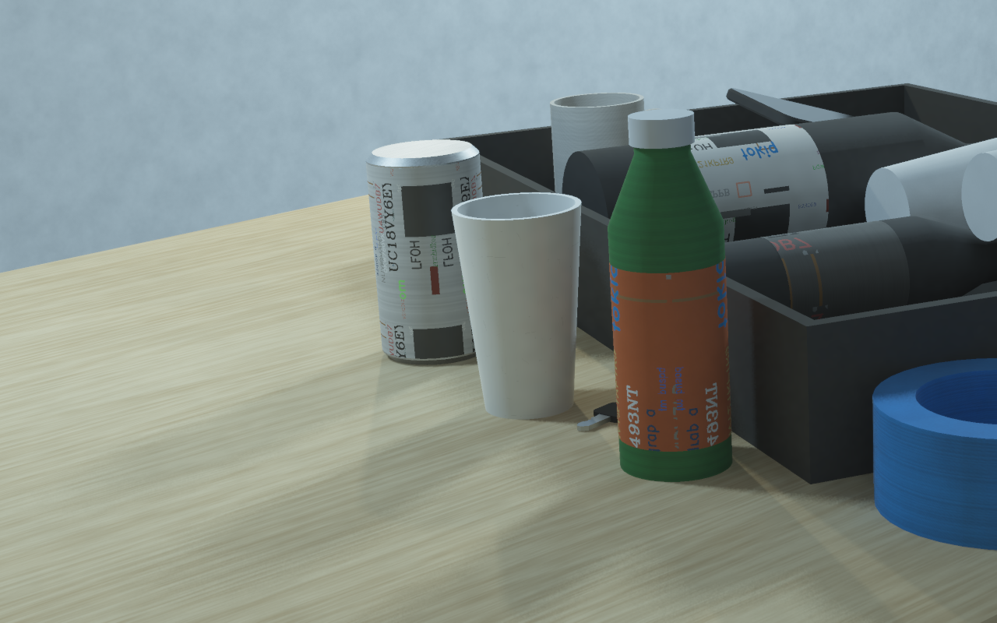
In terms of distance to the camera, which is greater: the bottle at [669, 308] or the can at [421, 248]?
The can.
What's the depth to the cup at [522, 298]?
Approximately 0.920 meters.
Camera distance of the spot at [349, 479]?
Approximately 0.874 meters.
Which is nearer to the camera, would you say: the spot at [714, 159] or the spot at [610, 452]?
The spot at [610, 452].
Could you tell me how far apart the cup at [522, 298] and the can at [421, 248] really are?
Approximately 0.126 meters.
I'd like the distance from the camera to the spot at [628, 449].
Approximately 0.850 meters.
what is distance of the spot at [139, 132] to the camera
Approximately 3.258 meters.
